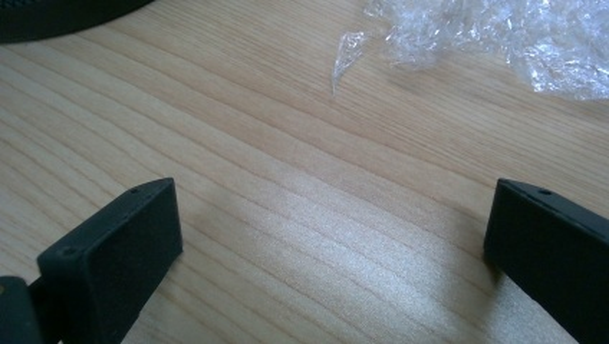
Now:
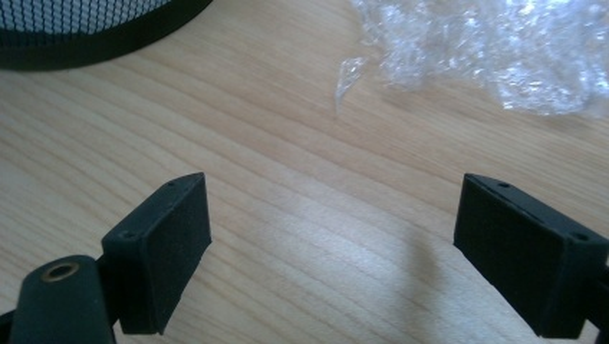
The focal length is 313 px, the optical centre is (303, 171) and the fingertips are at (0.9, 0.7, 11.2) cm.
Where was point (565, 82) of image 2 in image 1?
[606, 61]
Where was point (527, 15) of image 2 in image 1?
out of view
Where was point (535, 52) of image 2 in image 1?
[568, 27]
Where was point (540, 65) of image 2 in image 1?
[575, 41]
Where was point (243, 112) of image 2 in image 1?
[224, 93]
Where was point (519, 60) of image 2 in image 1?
[549, 36]
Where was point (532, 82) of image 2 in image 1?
[566, 61]
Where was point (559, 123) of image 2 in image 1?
[595, 111]
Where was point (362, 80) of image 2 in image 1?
[364, 59]
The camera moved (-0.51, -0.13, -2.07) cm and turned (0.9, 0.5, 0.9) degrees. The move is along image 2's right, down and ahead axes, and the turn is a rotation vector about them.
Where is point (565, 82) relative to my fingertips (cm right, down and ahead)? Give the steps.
Match in image 1: (606, 61)
Lens distortion: small
Corrected for the turn = (606, 61) rotated by (-0.9, -0.5, -0.9) degrees = (597, 63)
Disparity in x = 597 − 565 = 32 px
Pixels from centre = 597 − 303 = 294 px
Depth = (focal length × move right − pixels from centre × move ahead) / disparity = (313 × (-0.51) − 294 × (-2.07)) / 32 = (-159.63 − (-608.58)) / 32 = 448.95 / 32 = 14.0 cm
Right of the camera = (x − centre x) × depth / focal length = (565 − 303) × 14.0 / 313 = 11.7 cm
Down from the camera = (y − centre y) × depth / focal length = (82 − 171) × 14.0 / 313 = -4.0 cm
From the fingertips = (right, down, depth) − fingertips = (11.7, -4.0, 14.0) − (0.9, 0.7, 11.2) = (10.8, -4.7, 2.8) cm
Between the fingers? no
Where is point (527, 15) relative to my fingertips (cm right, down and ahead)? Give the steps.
Match in image 1: out of view, so can't triangulate
Estimated depth ≈ 15.9 cm
Right of the camera ≈ 11.5 cm
Down from the camera ≈ -8.1 cm
From the fingertips = (right, down, depth) − fingertips = (11.5, -8.1, 15.9) − (0.9, 0.7, 11.2) = (10.6, -8.8, 4.7) cm
Between the fingers? no
